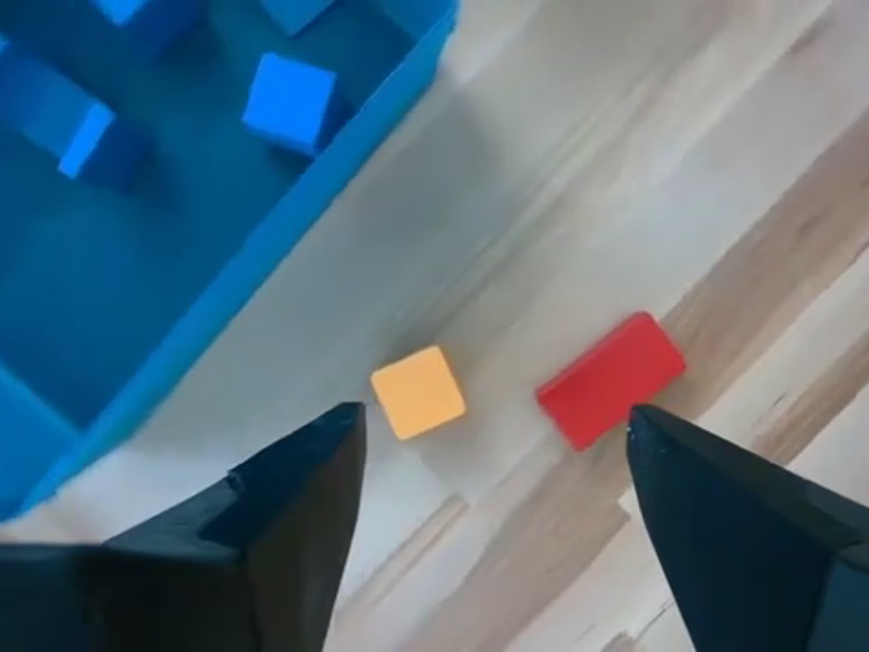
Pushing the orange cube near (417, 392) away from the red bar: right or left, camera view?
A. left B. right
A
Would the right arm have the shorter reach to the red bar, if arms stood at the photo's left and right edges?
A. no B. yes
B
